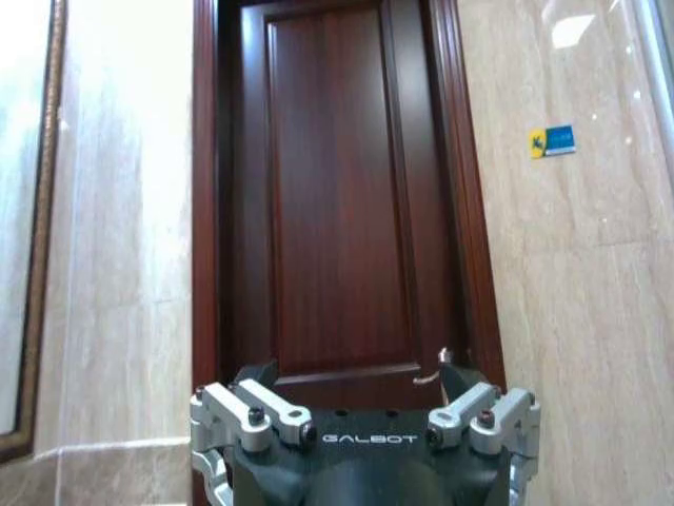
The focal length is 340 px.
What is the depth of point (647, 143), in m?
0.94
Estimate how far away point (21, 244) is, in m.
1.00
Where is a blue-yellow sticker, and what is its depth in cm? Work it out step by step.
Pixel: (553, 141)
Opposite edges: (530, 145), (574, 138)
Apparent size = √((574 - 530)² + (145 - 138)²) = 45 px
Actual size ≈ 12.2 cm
Distance = focal length · actual size / apparent size = 340 · 12.2 / 45 = 92.2 cm
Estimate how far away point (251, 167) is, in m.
1.13
